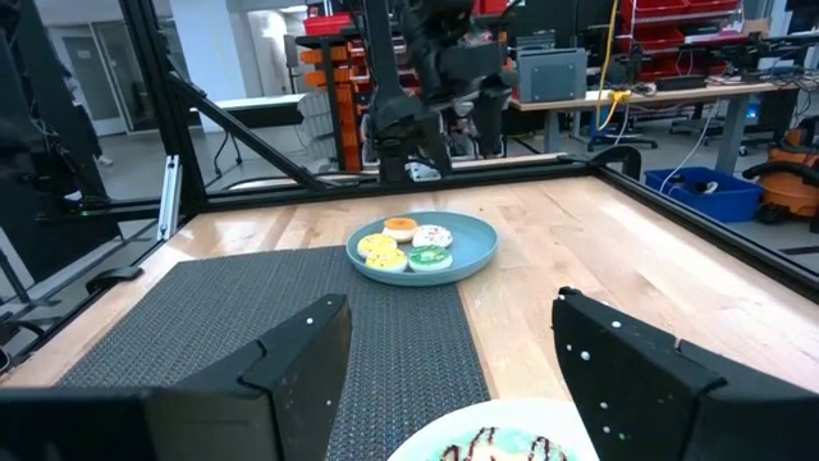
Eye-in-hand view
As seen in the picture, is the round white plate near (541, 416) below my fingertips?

yes

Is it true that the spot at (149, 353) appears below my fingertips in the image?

yes

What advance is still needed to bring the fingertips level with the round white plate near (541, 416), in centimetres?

9.8 centimetres

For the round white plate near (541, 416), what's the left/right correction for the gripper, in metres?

right by 0.066 metres

